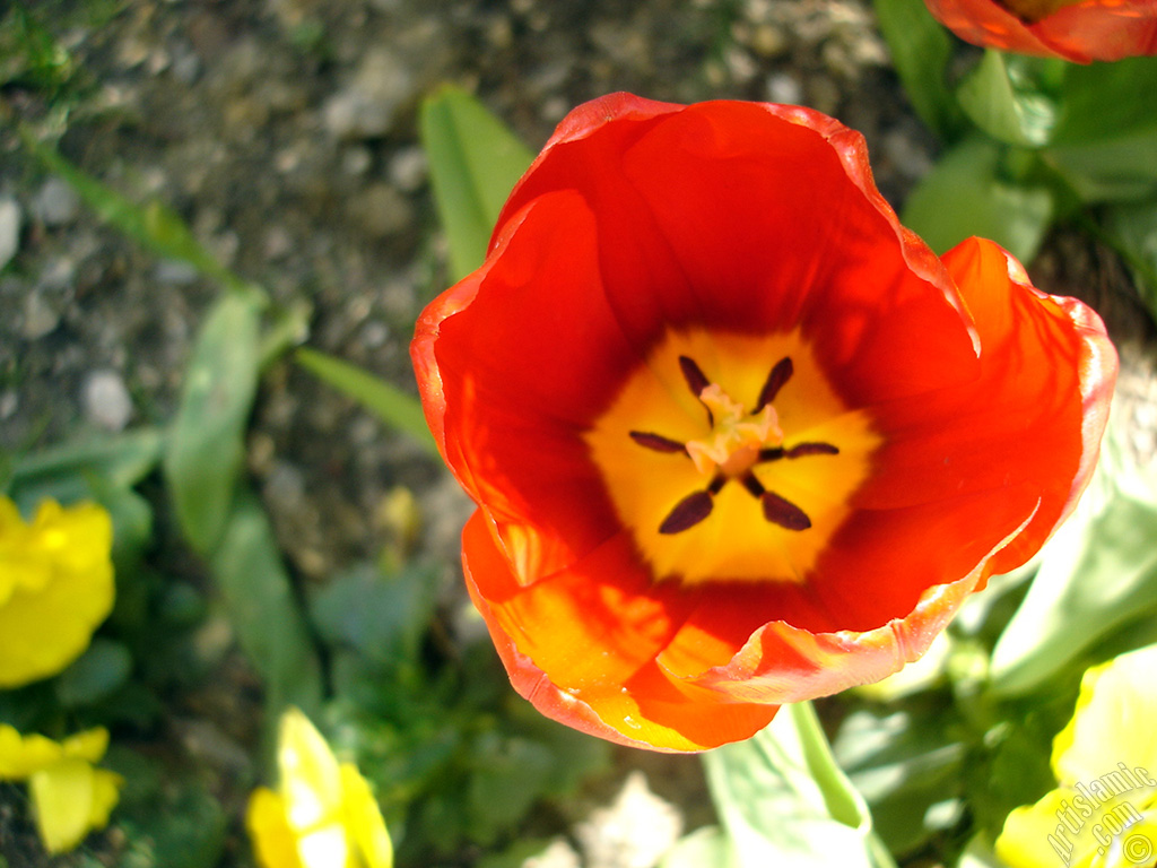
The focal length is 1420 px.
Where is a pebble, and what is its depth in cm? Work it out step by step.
Pixel: (370, 97)
Endpoints: (335, 136), (401, 61)
Span in pixels = √((401 - 335)² + (136 - 61)²) = 100 px
True span ≈ 1.8 cm
Depth = focal length · true span / span in pixels = 1420 · 1.8 / 100 = 25.6 cm
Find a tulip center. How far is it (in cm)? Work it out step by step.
Pixel: (730, 457)
Endpoints: (586, 434), (864, 478)
Span in pixels = √((864 - 586)² + (478 - 434)²) = 281 px
True span ≈ 3.9 cm
Depth = focal length · true span / span in pixels = 1420 · 3.9 / 281 = 19.7 cm
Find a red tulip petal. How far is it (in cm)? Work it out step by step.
Pixel: (527, 383)
Endpoints: (527, 209), (530, 578)
Span in pixels = √((530 - 527)² + (578 - 209)²) = 369 px
True span ≈ 4.6 cm
Depth = focal length · true span / span in pixels = 1420 · 4.6 / 369 = 17.7 cm
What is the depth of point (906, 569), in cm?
17.3
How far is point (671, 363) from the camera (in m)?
0.201
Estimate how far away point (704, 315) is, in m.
0.197
